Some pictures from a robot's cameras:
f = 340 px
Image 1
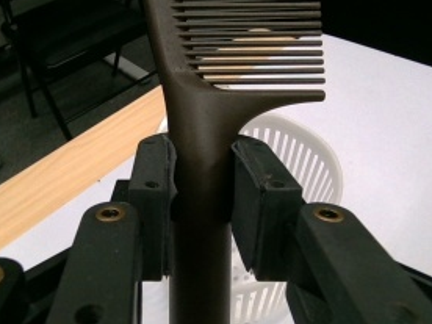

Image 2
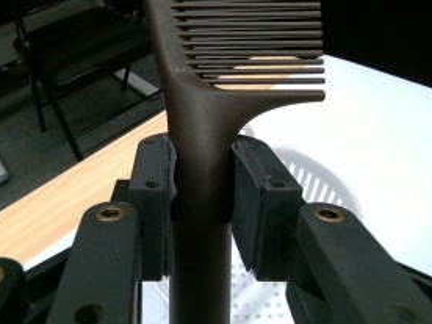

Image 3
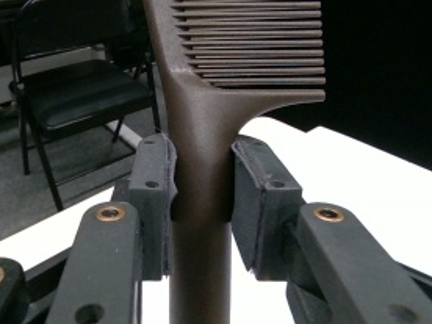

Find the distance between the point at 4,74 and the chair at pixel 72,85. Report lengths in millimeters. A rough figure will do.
462
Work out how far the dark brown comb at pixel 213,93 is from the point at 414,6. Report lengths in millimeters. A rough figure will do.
985
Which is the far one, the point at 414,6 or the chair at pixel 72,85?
chair at pixel 72,85
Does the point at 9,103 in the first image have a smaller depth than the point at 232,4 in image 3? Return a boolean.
false
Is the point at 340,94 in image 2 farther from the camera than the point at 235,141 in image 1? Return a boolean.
true
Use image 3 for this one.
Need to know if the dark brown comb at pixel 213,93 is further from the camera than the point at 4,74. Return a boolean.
false
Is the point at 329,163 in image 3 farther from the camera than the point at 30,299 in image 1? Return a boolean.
true
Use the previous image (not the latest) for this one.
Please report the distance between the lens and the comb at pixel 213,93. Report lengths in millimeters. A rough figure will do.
98
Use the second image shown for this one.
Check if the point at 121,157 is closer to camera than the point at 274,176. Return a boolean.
false
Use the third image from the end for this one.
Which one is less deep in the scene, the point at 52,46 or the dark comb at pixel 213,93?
dark comb at pixel 213,93
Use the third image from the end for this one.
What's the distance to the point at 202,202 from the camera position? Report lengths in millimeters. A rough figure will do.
98
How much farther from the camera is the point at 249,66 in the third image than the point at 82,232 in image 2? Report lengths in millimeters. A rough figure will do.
37
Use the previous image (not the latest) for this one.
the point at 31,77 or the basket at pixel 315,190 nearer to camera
basket at pixel 315,190
